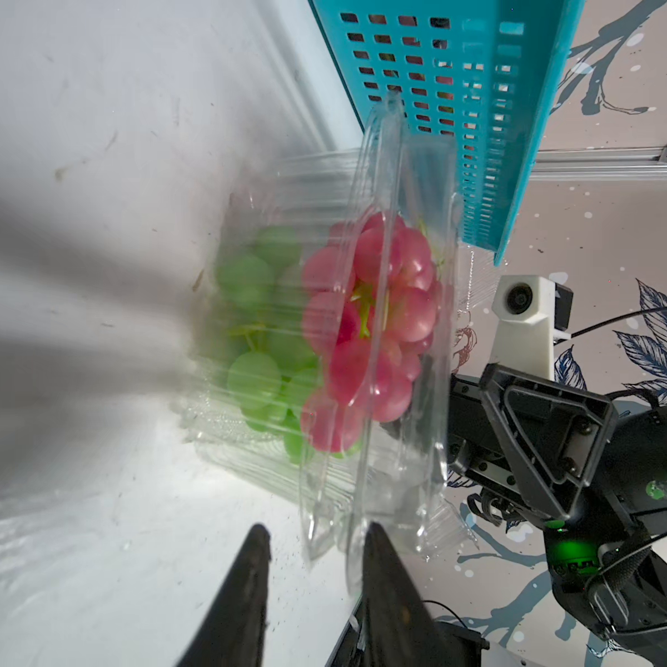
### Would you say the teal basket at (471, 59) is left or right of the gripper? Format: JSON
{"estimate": "right"}

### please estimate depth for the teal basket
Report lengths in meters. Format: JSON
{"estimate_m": 0.161}

